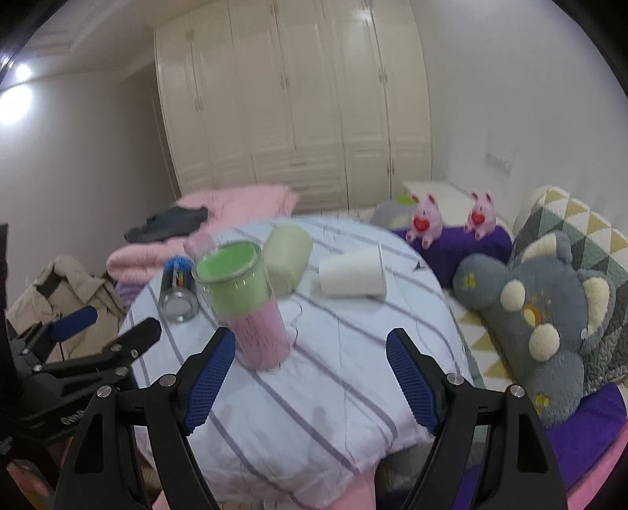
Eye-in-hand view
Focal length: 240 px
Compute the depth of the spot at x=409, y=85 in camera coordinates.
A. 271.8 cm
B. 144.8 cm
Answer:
B
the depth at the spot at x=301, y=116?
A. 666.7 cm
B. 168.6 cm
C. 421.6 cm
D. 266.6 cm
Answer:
B
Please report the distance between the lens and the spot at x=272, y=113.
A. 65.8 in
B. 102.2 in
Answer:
A
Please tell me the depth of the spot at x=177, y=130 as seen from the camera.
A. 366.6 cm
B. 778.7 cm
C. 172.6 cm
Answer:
C
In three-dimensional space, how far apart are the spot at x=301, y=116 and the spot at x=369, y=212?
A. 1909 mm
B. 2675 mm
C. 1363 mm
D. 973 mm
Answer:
D
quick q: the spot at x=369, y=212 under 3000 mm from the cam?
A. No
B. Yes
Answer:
B
